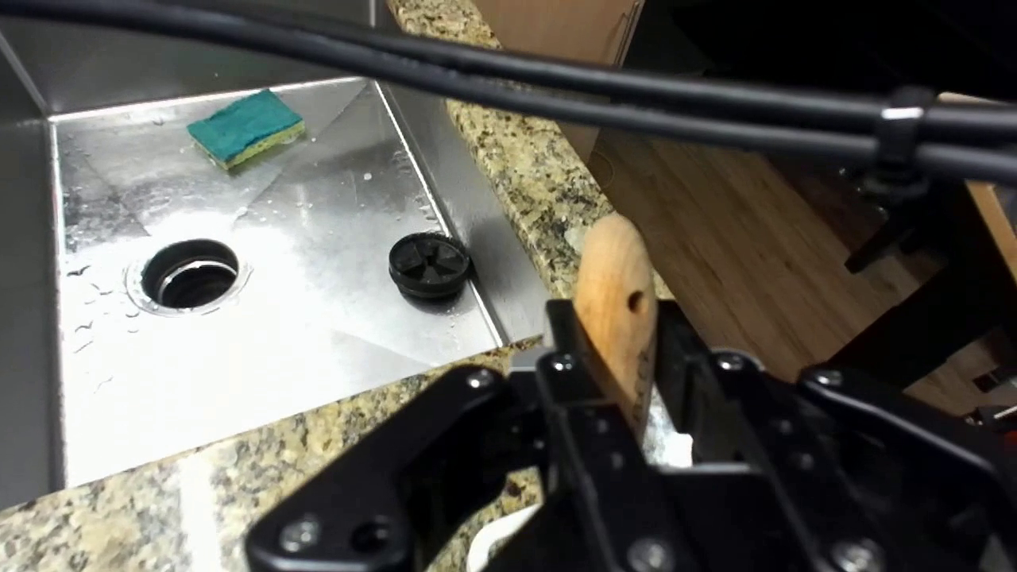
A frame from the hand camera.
What's the grasp width for the black drain stopper (cm)? Leave out the unit.
=> 8.3
How far back from the lens is the sponge (cm)? Leave out the unit.
=> 69.4
Estimate the physical length of the sponge from the picture. (Unit: cm) Leave out the unit.
=> 11.2
